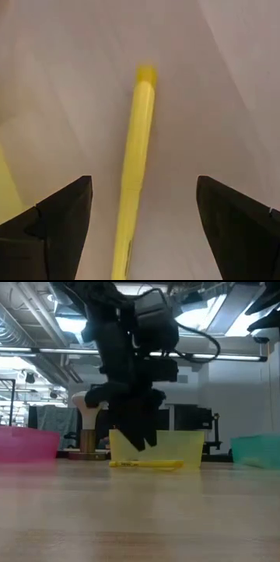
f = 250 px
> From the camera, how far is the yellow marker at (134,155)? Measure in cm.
13.4
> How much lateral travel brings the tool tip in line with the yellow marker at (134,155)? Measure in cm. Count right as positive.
-0.4
